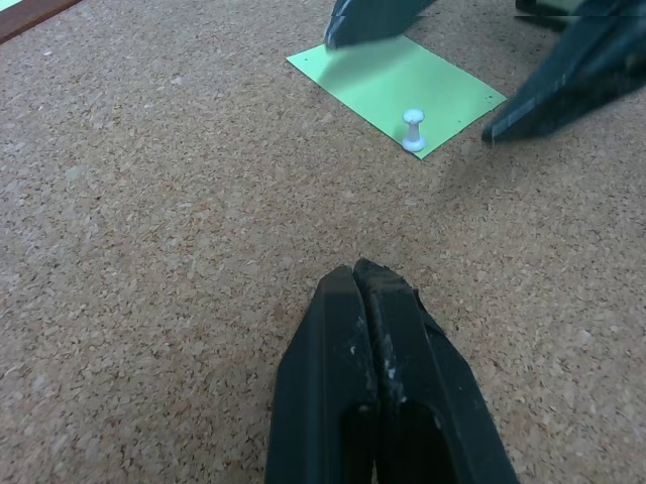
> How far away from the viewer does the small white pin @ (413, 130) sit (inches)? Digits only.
5.1
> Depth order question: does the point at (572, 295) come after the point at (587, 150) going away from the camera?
no
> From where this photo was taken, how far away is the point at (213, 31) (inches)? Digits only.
6.8
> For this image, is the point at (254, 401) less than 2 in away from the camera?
no
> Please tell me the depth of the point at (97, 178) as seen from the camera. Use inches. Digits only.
4.9
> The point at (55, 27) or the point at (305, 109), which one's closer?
point at (305, 109)
